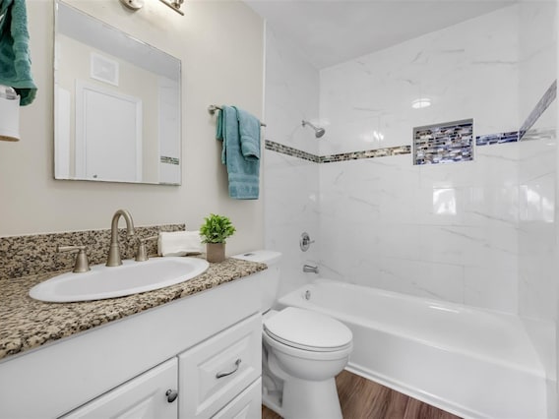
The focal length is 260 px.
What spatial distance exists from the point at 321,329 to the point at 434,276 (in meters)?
1.23

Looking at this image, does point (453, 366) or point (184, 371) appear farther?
point (453, 366)

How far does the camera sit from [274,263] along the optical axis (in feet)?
5.45

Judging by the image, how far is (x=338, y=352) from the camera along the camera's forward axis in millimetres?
1254

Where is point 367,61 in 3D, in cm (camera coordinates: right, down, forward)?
(79, -133, 238)

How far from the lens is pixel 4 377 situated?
1.56 feet

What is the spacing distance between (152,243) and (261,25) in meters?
1.73

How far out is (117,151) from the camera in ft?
3.74

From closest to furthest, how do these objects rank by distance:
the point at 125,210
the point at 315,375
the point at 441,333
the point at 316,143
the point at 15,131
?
the point at 15,131, the point at 125,210, the point at 315,375, the point at 441,333, the point at 316,143

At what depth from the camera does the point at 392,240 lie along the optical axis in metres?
2.28

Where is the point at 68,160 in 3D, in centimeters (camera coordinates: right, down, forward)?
(-80, -18, 99)

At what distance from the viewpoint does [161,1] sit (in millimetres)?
1234

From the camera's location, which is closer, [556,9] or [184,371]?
[184,371]

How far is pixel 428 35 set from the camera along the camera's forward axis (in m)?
2.12

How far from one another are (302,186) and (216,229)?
132 centimetres

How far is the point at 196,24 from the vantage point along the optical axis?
147 cm

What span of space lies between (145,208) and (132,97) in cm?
51

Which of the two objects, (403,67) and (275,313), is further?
(403,67)

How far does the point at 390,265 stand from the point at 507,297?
77 cm

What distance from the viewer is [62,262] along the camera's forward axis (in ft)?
3.14

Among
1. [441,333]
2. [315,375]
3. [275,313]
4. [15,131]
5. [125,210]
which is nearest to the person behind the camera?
[15,131]

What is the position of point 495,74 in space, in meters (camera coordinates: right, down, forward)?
(1.52, -0.95, 1.88)

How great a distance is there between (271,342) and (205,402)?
0.54m
